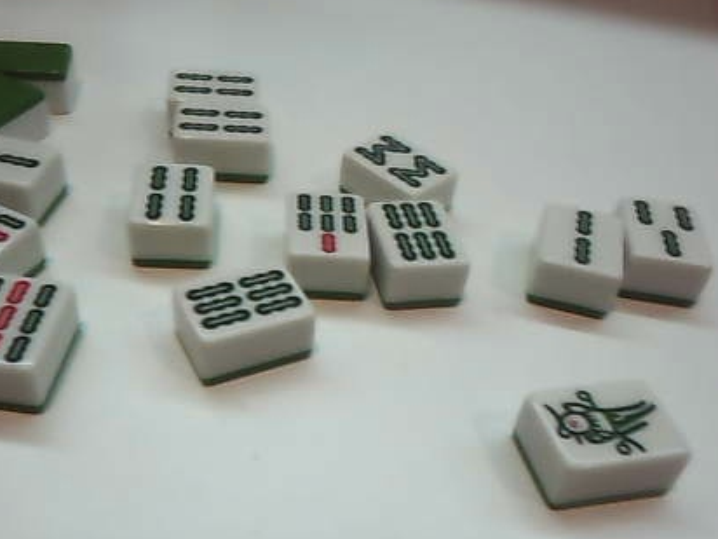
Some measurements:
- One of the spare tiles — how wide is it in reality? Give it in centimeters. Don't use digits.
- Five centimetres.
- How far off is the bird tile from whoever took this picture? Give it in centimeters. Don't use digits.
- Twenty-five centimetres.
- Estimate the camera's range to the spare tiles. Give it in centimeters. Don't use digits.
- Twenty-seven centimetres.
